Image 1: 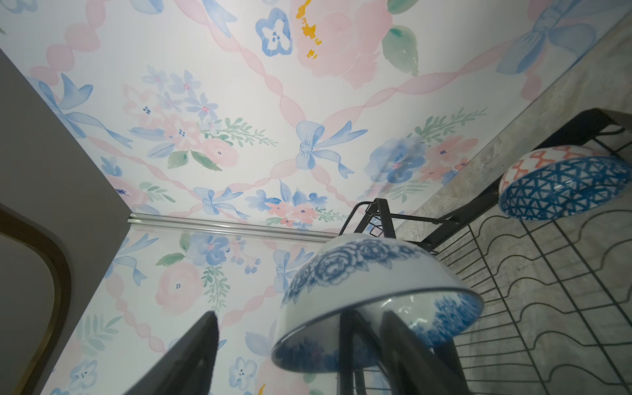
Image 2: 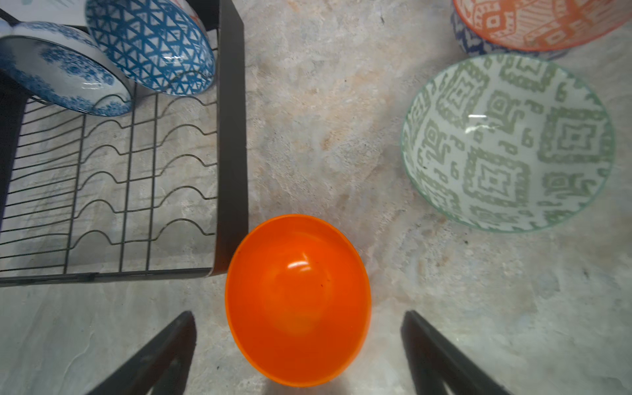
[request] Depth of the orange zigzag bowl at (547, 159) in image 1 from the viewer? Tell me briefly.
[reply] Roughly 26.5 centimetres from the viewpoint.
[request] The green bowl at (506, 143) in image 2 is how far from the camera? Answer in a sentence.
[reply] I'd estimate 18.1 centimetres.
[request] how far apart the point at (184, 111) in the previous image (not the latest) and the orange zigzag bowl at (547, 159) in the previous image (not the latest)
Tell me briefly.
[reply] Best guess: 59.4 centimetres.
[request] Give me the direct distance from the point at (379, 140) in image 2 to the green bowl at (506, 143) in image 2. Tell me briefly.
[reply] roughly 10.0 centimetres
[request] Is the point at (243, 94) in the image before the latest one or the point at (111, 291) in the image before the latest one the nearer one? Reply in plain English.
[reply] The point at (243, 94) in the image before the latest one.
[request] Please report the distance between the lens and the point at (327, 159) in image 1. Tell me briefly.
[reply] Close to 55.3 centimetres.
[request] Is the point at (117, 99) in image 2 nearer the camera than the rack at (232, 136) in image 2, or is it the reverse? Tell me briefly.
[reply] Closer: the rack at (232, 136) in image 2
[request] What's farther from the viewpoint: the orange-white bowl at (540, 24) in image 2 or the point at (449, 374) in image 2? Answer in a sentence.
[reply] My answer is the orange-white bowl at (540, 24) in image 2.
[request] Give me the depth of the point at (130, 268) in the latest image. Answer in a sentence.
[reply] It's roughly 27.8 centimetres from the lens.
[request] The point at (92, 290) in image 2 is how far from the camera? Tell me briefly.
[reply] Roughly 28.7 centimetres.
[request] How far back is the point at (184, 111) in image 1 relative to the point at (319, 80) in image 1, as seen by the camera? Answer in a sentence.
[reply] That's about 7.0 centimetres.
